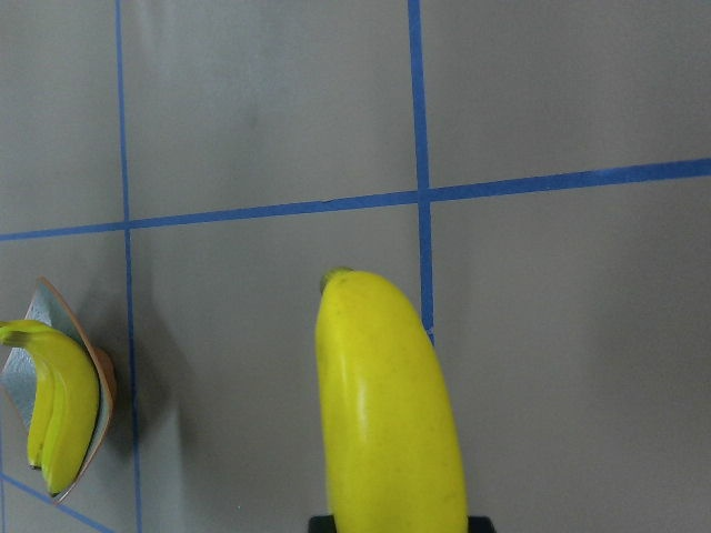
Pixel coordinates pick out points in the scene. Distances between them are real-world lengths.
[request] Estimate the distance that separates the spot at 501,288 and the spot at 206,264.
[reply] 31.8 cm
[request] When you look at this picture and think about how far things are from the camera, which would you say is nearer, the spot at 324,396 or the spot at 88,389?
[reply] the spot at 324,396
[request] which one closer to camera, the spot at 317,232 or the spot at 501,288?
[reply] the spot at 501,288
[request] How far are the spot at 317,232 and the spot at 662,22 from each other?
[reply] 28.9 cm
